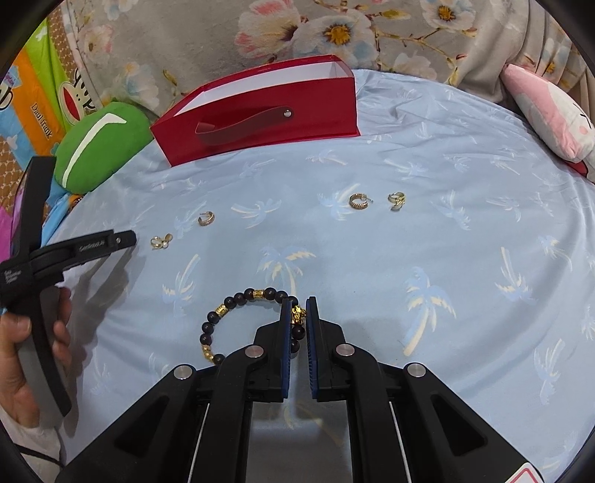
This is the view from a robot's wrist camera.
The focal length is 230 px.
> Depth check: which is nearer the camera, the surface at x=313, y=266 or the surface at x=214, y=74?
the surface at x=313, y=266
> How far is the surface at x=239, y=157 from the surface at x=214, y=74? A rough figure will do.
around 17 inches
> Verify: the surface at x=163, y=295 has smaller depth from the camera than the surface at x=239, y=157.
yes
> Am I right that the surface at x=302, y=340 is closer to the camera than the surface at x=194, y=148, or not?
yes
> Checking: how far is the surface at x=494, y=193 from my camera right now? A rough figure will do.
around 7 inches
